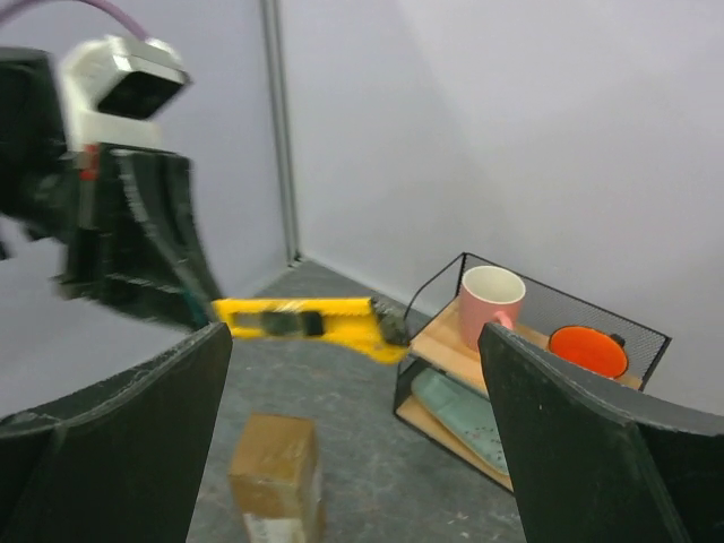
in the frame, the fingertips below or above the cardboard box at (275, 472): above
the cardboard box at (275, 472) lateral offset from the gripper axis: left by 3.1 inches
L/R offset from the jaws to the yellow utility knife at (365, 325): right by 0.2 inches
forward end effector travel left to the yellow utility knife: 1.7 inches
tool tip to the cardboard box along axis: 1.8 inches
